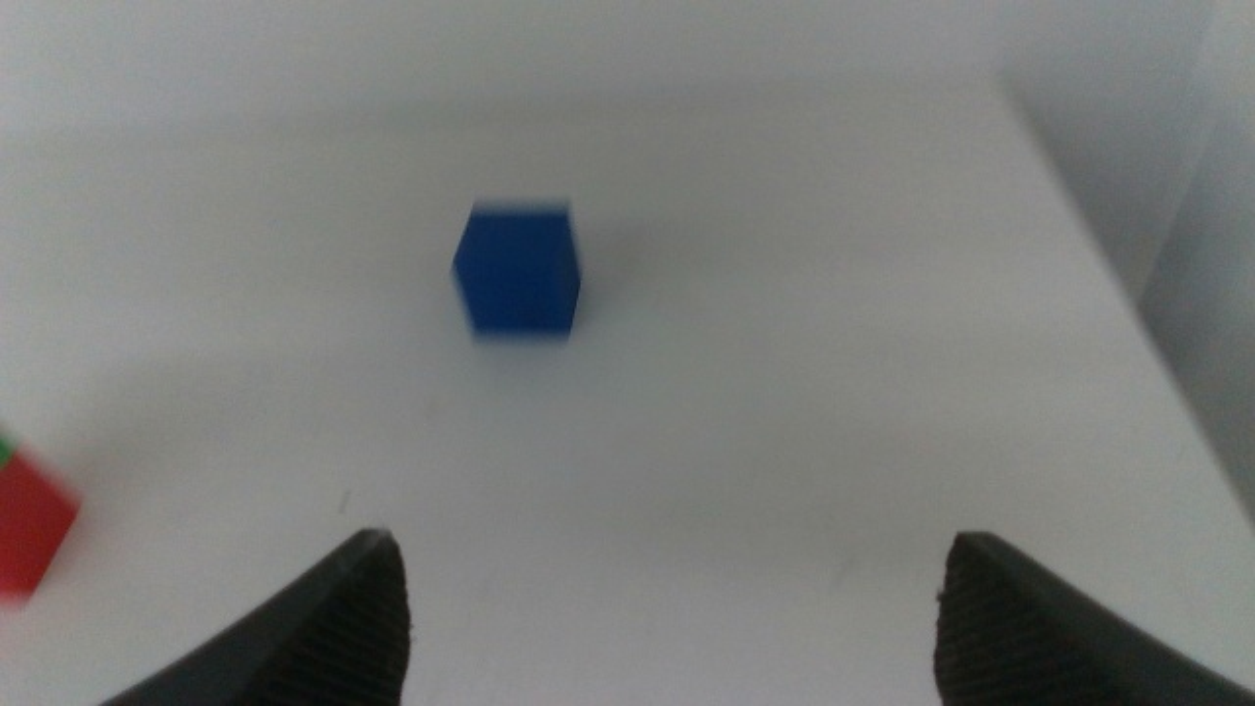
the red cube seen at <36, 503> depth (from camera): 36.7cm
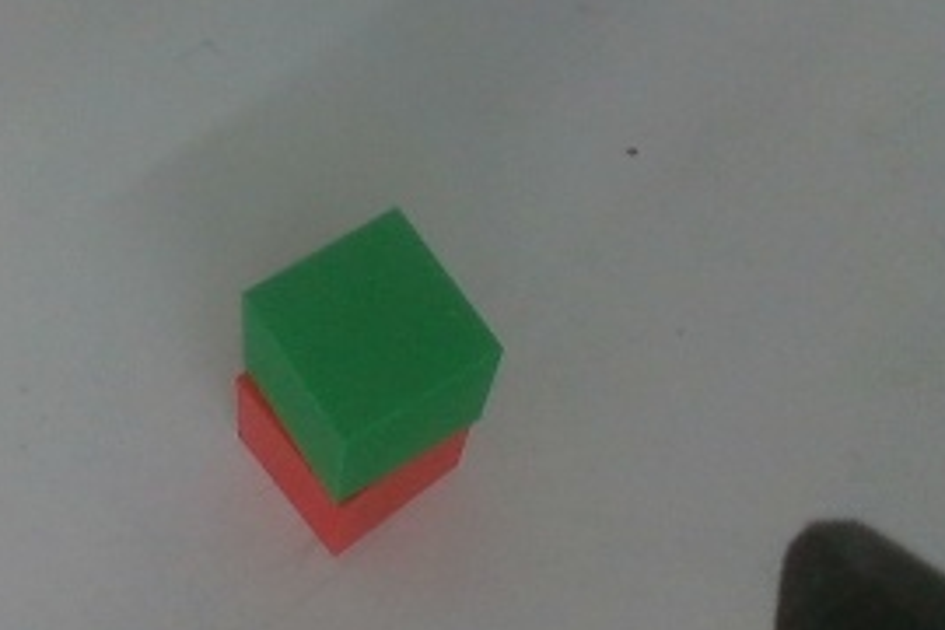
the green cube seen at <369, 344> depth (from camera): 39.7cm
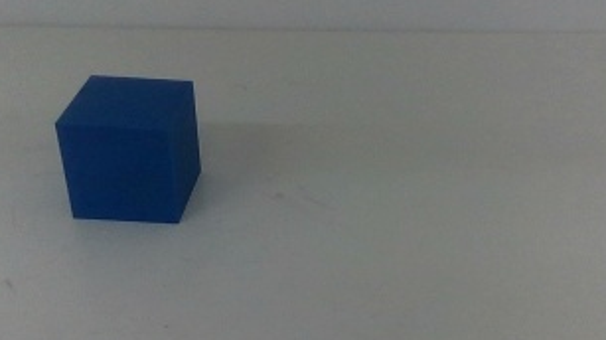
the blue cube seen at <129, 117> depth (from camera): 40.4cm
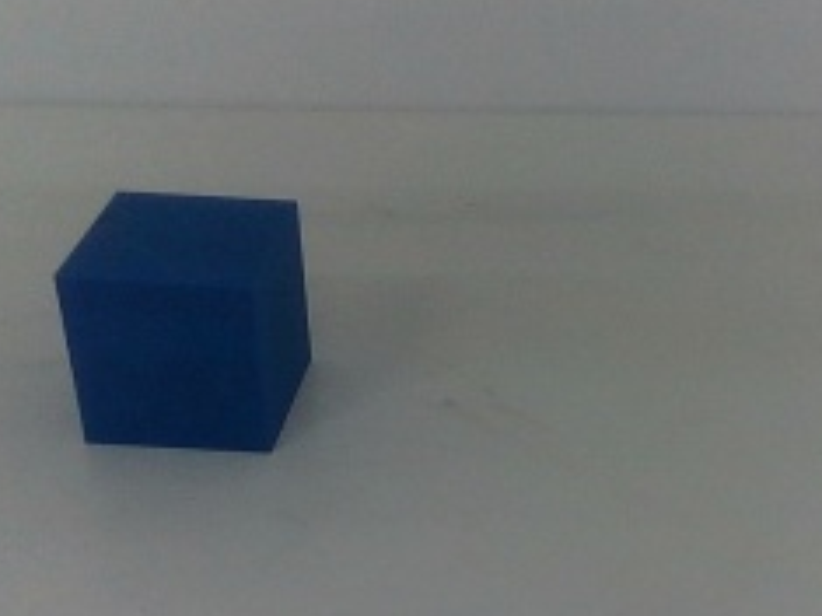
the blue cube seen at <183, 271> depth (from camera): 40.5cm
